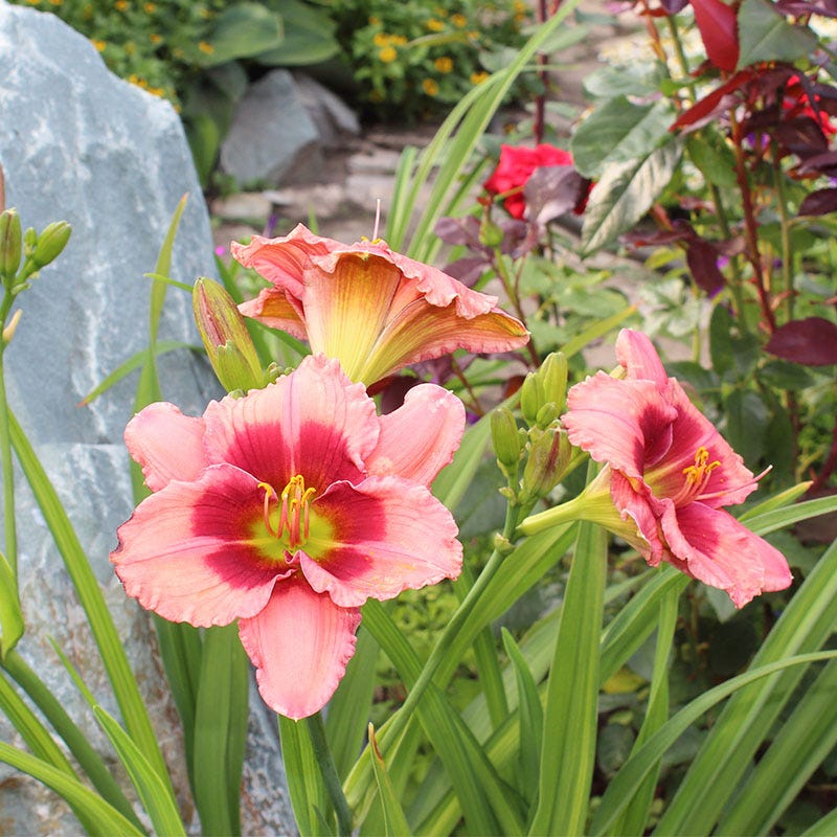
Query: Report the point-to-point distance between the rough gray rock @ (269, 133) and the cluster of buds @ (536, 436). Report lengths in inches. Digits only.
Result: 68.7
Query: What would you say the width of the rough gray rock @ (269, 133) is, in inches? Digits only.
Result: 6.5
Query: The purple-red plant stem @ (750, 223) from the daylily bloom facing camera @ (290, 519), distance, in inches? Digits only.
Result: 16.9
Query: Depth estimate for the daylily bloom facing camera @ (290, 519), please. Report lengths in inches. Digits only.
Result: 21.7
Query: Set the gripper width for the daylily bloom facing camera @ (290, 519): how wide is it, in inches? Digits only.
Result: 5.0
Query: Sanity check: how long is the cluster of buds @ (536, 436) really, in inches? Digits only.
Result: 2.2
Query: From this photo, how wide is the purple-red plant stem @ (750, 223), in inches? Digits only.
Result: 0.3
